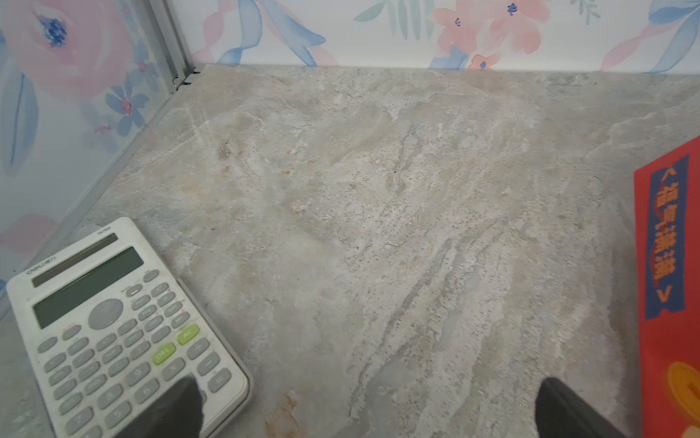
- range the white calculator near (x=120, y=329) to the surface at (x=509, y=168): 0.31 meters
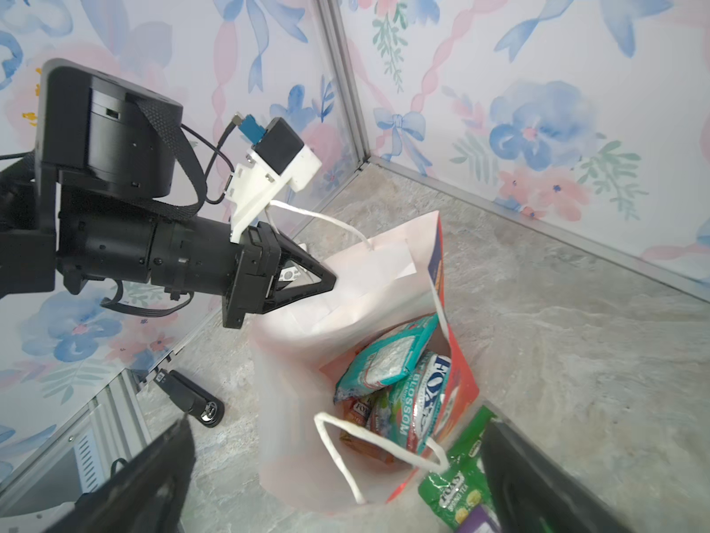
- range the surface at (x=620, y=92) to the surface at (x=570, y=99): 0.05 meters
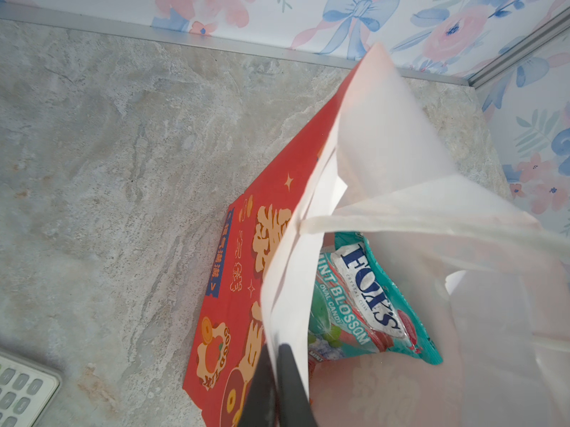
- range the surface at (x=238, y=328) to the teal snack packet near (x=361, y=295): 0.10 meters
